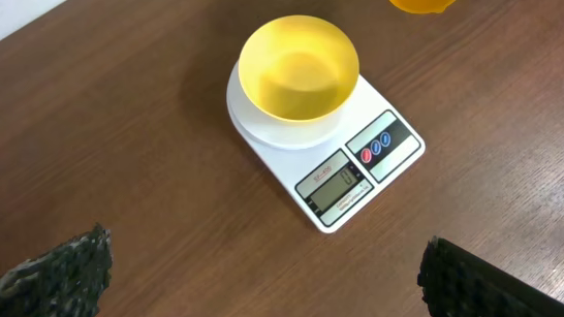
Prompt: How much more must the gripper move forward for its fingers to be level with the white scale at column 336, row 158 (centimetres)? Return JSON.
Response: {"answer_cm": 24.7}

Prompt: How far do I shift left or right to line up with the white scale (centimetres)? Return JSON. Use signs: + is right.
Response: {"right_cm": 7.1}

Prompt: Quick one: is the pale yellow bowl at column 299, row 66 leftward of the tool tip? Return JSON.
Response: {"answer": false}

